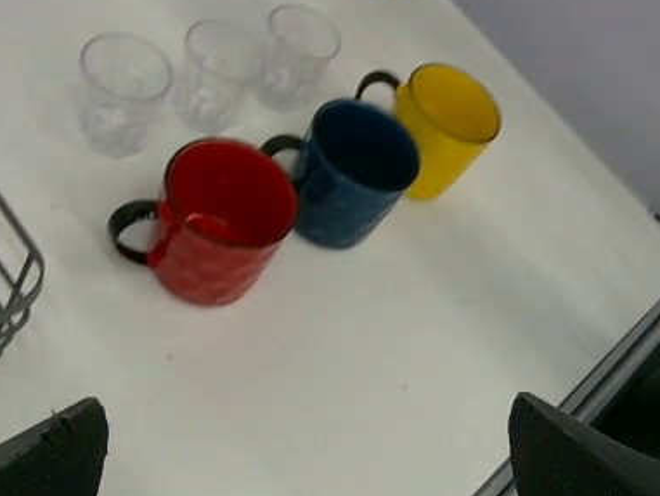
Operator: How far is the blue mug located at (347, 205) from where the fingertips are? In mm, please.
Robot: about 363 millimeters
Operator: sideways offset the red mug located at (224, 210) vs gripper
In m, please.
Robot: left by 0.060 meters
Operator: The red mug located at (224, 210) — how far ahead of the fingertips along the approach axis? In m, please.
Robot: about 0.301 meters
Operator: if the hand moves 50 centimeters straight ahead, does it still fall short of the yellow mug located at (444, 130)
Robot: no
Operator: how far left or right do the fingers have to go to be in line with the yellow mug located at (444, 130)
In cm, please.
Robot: right by 11.0 centimeters
